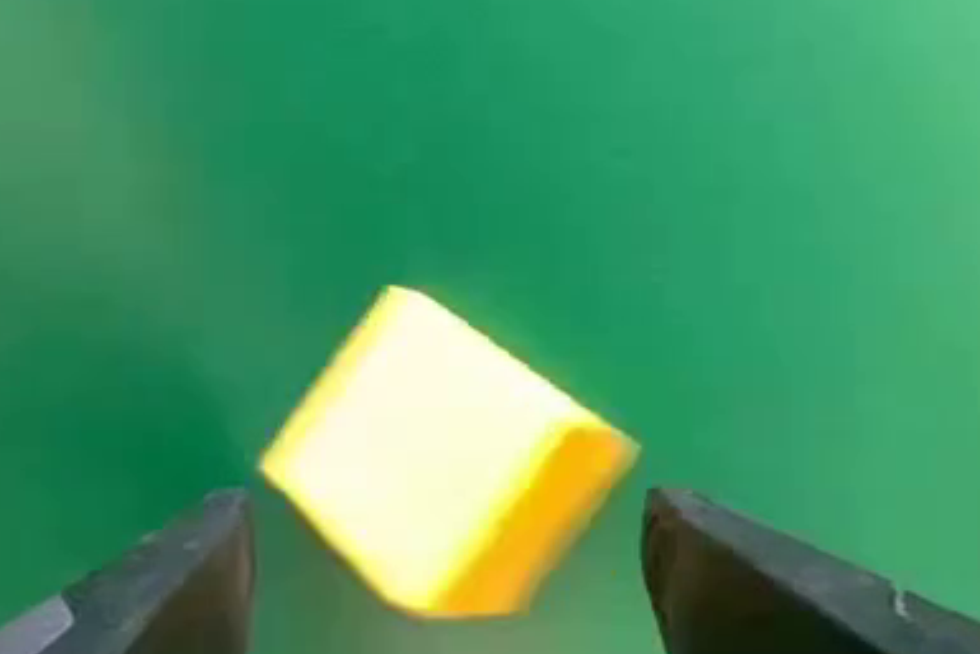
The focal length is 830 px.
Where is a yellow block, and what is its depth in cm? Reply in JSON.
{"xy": [441, 451], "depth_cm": 10.0}
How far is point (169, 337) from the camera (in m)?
0.107
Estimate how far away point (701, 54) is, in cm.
10.8
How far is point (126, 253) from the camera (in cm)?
10.4
